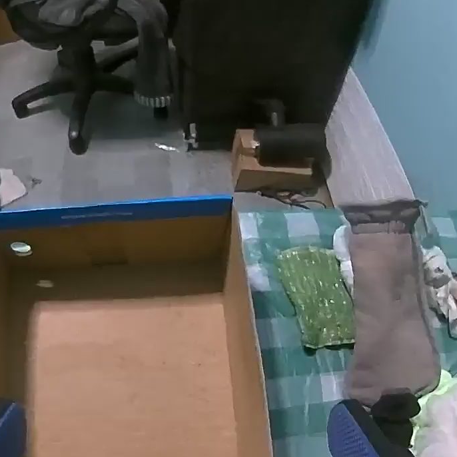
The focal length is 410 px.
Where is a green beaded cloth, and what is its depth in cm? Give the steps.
Position in the image: (314, 296)
Endpoints: (299, 245), (335, 348)
Span in pixels = sqrt((335 - 299)^2 + (348 - 245)^2) = 109 px
Real span: about 11.1 cm
Depth = focal length * real span / span in pixels = 410 * 11.1 / 109 = 41.8 cm
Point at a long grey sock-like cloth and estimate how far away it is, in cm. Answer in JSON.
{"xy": [391, 313], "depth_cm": 32.7}
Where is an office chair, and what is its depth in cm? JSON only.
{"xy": [84, 20], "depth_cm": 92.7}
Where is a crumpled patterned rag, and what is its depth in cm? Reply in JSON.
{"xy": [454, 293], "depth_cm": 37.6}
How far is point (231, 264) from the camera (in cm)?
35.2
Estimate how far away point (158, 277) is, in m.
0.410
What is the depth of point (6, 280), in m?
0.383
